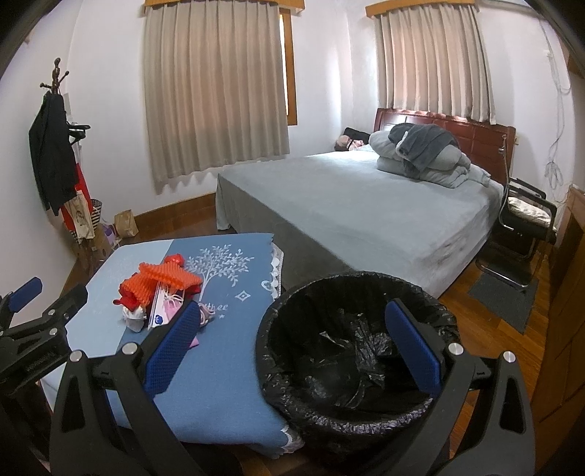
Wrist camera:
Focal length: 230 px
Q: What distance is the black liner at (x=350, y=352) from the camera at? Use a full sentence.
A: In this image, the depth of the black liner at (x=350, y=352) is roughly 43.0 cm.
Q: Work out which of the surface at (x=346, y=103) and the netting at (x=161, y=280) is closer to the camera. Use a full sentence.
A: In the depth comparison of the surface at (x=346, y=103) and the netting at (x=161, y=280), the closer one is the netting at (x=161, y=280).
Q: Estimate depth: the surface at (x=213, y=411). Use a full sentence.
A: In this image, the depth of the surface at (x=213, y=411) is roughly 23.2 cm.
Q: Distance of the surface at (x=180, y=175) from camera < 90 cm?
A: no
